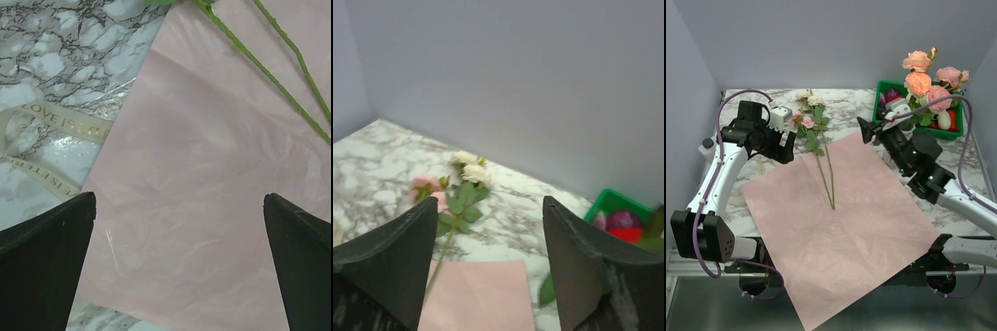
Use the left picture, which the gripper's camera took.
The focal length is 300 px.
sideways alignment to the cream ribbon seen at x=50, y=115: left 13 cm
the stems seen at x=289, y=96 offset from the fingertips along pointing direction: 18 cm
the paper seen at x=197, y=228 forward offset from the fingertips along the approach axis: 8 cm
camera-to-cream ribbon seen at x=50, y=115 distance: 29 cm
